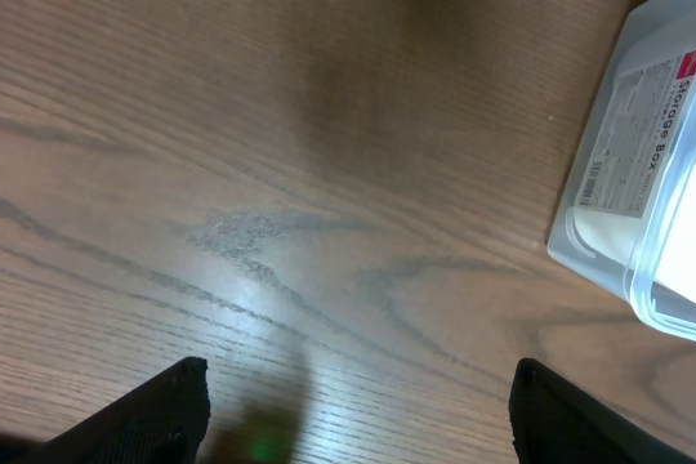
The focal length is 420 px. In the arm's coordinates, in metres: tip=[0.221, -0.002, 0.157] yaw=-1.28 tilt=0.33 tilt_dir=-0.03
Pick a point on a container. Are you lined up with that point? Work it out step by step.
Container: at (657, 103)
Going straight down, the gripper lands at: (328, 249)
Offset right in the image ≈ 0.150 m
Offset up in the image ≈ 0.080 m
Image right, in the arm's axes = (cos(yaw), sin(yaw)) = (cos(-1.28), sin(-1.28)) = (0.287, -0.958)
Image up, in the arm's axes = (-sin(yaw), cos(yaw)) = (0.958, 0.287)
Move = offset right × image right + offset up × image up = 0.150 × (0.287, -0.958) + 0.080 × (0.958, 0.287) = (0.120, -0.121) m
Goal = tip + move = (0.221, -0.002) + (0.120, -0.121) = (0.341, -0.123) m
Distance to move = √(0.120² + (-0.121)²) = 0.170 m
Lined up (within 0.02 m)? 0.170 ≥ 0.02, so no
